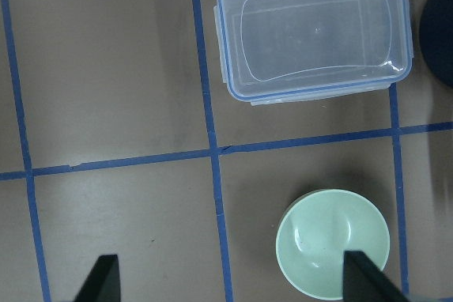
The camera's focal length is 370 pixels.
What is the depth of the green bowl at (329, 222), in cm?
44.5
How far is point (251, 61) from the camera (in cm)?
39.5
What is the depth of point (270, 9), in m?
0.392
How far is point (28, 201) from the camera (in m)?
0.488
